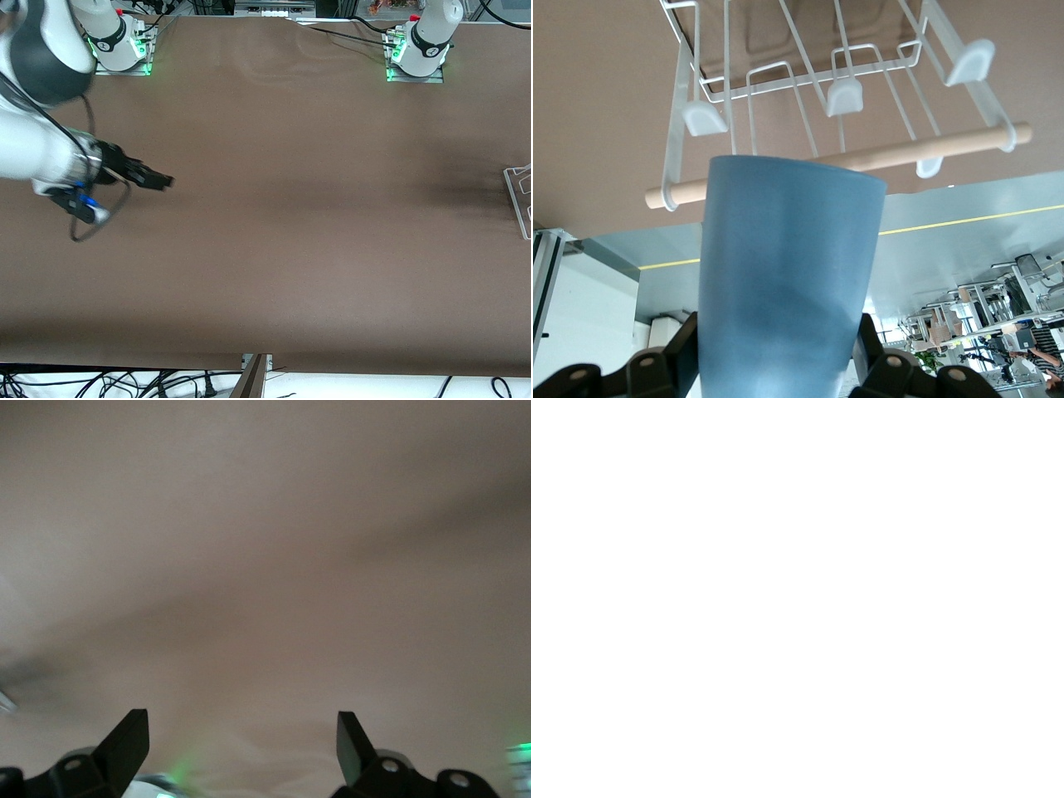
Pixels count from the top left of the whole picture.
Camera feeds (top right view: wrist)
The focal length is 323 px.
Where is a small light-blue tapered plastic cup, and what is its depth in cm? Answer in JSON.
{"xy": [786, 282], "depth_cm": 10.5}
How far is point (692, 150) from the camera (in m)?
0.433
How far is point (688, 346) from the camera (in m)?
0.128
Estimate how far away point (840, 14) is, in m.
0.282
